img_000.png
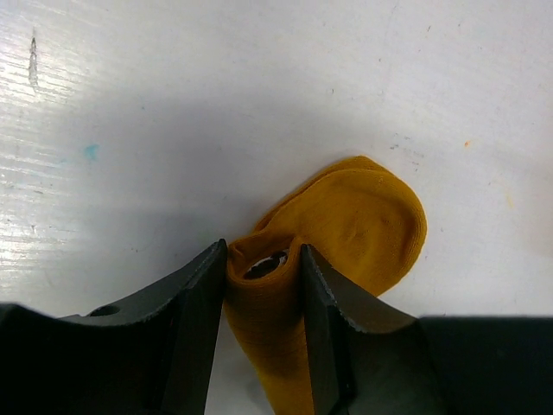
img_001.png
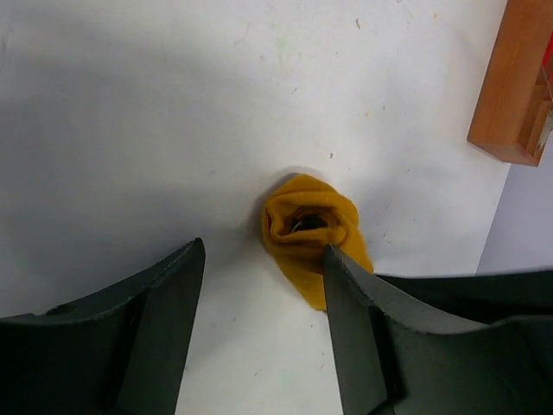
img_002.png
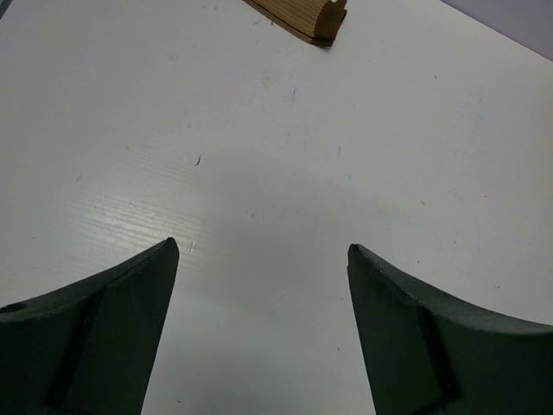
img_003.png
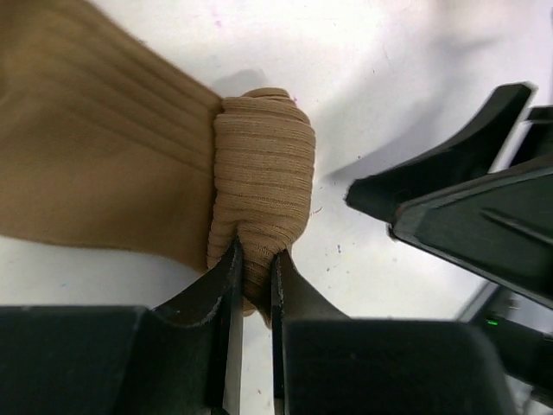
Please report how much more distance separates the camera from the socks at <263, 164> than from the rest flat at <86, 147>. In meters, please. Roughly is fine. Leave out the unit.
0.02
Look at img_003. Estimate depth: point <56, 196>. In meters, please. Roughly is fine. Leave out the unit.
0.12
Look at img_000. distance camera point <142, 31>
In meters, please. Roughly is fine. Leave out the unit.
0.12
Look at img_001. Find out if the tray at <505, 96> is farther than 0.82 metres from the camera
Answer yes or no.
No.
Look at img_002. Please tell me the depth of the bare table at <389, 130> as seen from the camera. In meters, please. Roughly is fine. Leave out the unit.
0.43
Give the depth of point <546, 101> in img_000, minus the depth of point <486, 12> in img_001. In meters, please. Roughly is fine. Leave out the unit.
-0.09
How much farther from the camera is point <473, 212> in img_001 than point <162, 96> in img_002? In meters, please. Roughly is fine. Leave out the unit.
0.16
